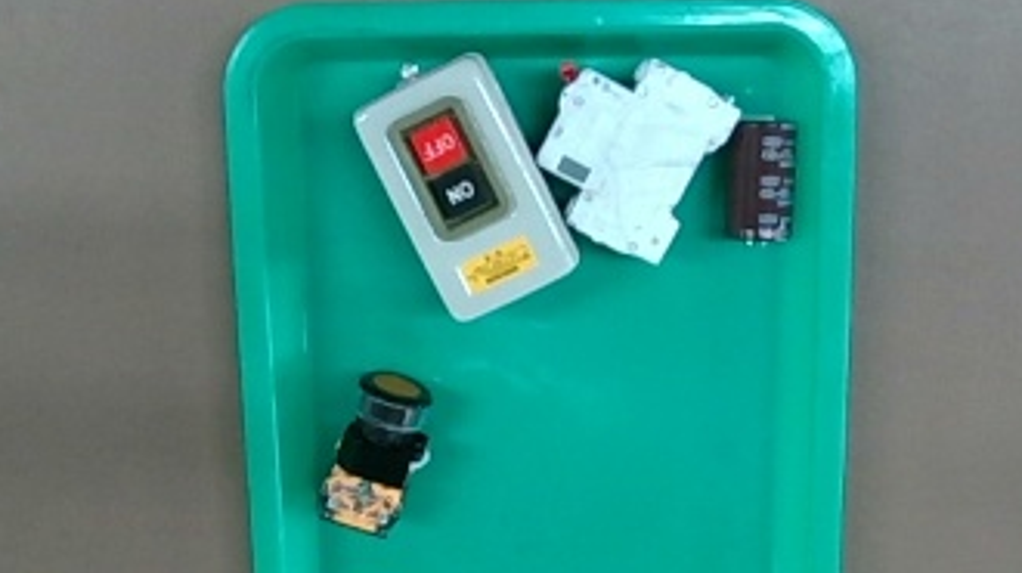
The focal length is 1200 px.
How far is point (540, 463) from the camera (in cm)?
55.8
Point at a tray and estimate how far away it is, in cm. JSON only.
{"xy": [611, 559], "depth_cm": 56.8}
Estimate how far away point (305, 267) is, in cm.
53.8
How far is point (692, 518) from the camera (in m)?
0.563
